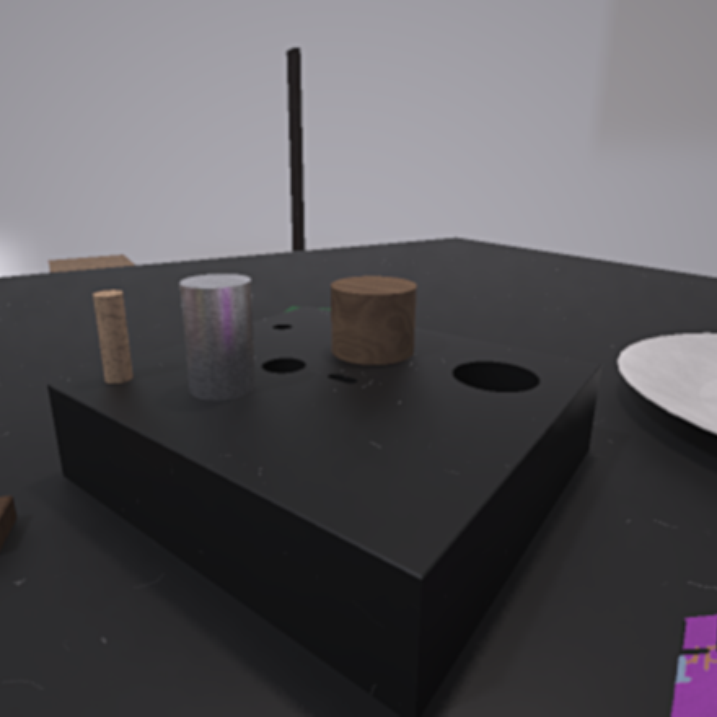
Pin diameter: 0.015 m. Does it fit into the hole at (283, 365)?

yep

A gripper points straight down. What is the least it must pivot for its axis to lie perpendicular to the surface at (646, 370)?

20 deg

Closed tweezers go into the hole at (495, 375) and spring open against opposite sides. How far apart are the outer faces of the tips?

0.044 m

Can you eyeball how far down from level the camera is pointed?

20 deg

